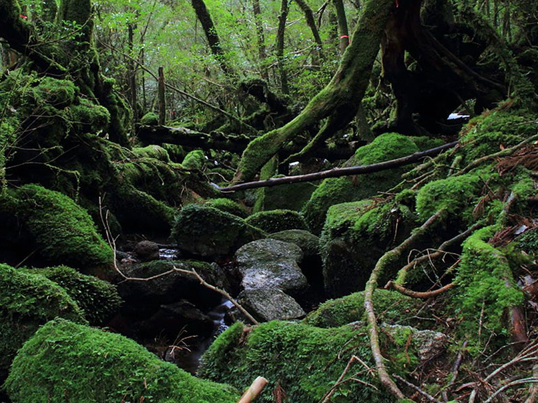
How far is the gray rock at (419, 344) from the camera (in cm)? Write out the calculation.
Edges: (381, 331), (447, 343)
Real span ≈ 37.2 cm
Span in pixels = √((447 - 381)² + (343 - 331)²) = 67 px
Focal length ≈ 460 px
Distance from the camera = focal length × real span / span in pixels = 460 × 37.2 / 67 = 255.4 cm
